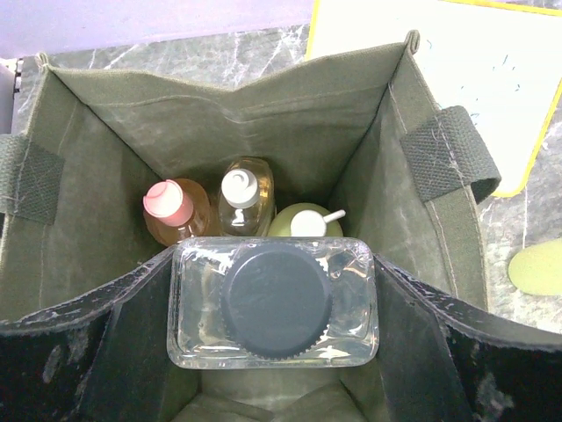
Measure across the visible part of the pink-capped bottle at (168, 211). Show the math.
True span ≈ 5.6 cm
Edges: (144, 218), (209, 202)
Apparent span = √((209 - 144)² + (218 - 202)²) = 67 px
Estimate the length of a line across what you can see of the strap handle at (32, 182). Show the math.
True span ≈ 3.9 cm
Edges: (32, 141), (32, 220)
Apparent span = 220 - 141 = 79 px
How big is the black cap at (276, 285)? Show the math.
True span ≈ 3.4 cm
Edges: (276, 243), (276, 358)
Apparent span = 358 - 243 = 115 px
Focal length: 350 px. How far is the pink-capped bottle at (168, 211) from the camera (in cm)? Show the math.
Distance from the camera = focal length · true span / apparent span = 350 · 5.6 / 67 = 29.3 cm
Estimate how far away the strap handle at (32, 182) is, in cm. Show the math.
Distance from the camera = focal length · true span / apparent span = 350 · 3.9 / 79 = 17.3 cm
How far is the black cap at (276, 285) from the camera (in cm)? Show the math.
Distance from the camera = focal length · true span / apparent span = 350 · 3.4 / 115 = 10.3 cm
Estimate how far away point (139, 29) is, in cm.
52.1
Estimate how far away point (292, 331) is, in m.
0.101
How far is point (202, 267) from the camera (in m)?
0.118
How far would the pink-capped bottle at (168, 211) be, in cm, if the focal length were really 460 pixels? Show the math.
Distance from the camera = focal length · true span / apparent span = 460 · 5.6 / 67 = 38.4 cm
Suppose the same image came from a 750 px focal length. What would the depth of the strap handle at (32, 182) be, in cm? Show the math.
Distance from the camera = focal length · true span / apparent span = 750 · 3.9 / 79 = 37.0 cm
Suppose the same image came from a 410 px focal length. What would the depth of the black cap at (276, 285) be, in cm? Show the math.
Distance from the camera = focal length · true span / apparent span = 410 · 3.4 / 115 = 12.1 cm
